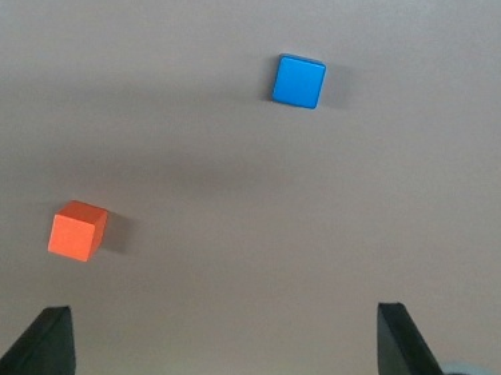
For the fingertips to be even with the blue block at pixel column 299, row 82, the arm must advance 15.9 inches.
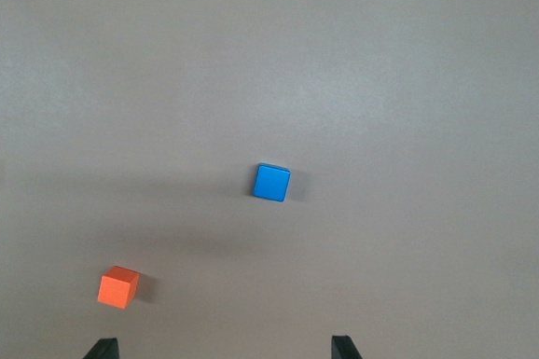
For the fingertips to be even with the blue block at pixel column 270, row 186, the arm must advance 16.0 inches.
